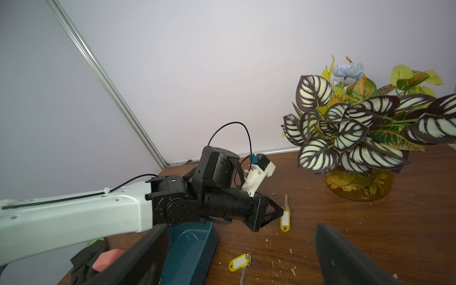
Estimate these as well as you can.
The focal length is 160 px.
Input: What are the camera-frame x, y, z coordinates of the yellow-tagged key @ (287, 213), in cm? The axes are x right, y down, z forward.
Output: (13.2, 16.7, 41.0)
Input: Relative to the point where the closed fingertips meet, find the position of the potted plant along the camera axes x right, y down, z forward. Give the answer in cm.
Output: (15.5, -7.0, 12.0)
